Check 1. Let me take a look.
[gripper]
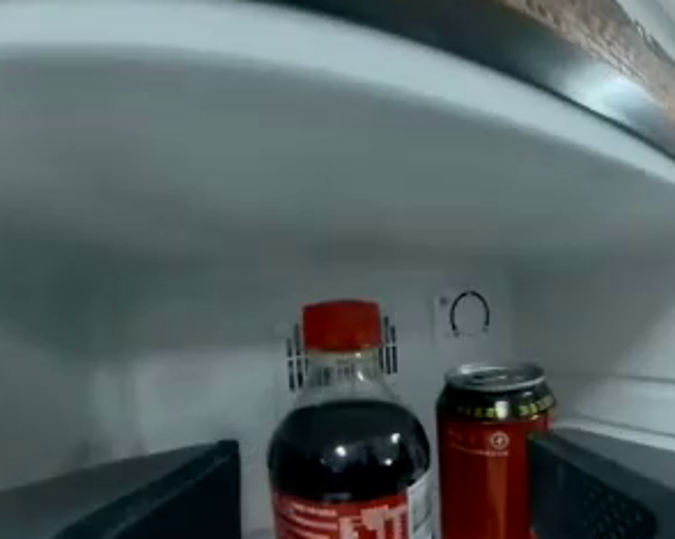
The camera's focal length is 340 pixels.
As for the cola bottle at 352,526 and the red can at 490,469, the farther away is the red can.
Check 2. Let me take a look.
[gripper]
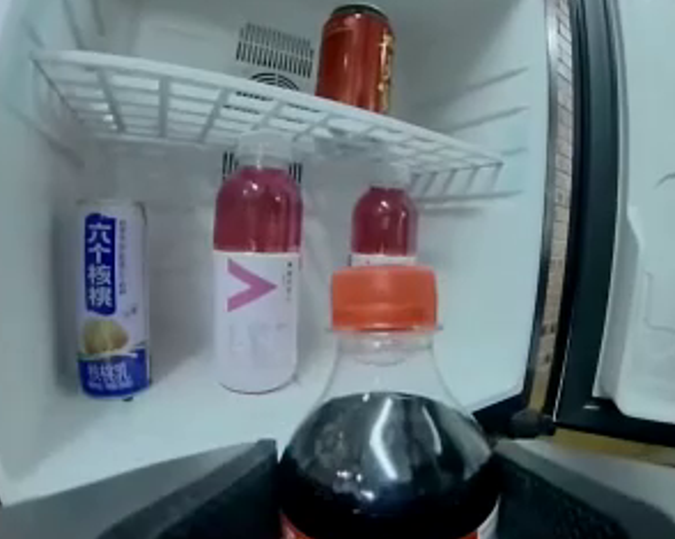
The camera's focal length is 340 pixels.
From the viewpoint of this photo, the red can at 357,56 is 0.25 metres away.
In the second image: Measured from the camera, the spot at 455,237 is 0.35 metres away.
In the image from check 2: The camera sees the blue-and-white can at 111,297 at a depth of 0.20 metres.
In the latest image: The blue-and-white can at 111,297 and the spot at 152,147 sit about 0.17 metres from each other.
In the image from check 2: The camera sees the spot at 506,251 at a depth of 0.30 metres.
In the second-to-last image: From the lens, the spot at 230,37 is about 0.04 metres away.
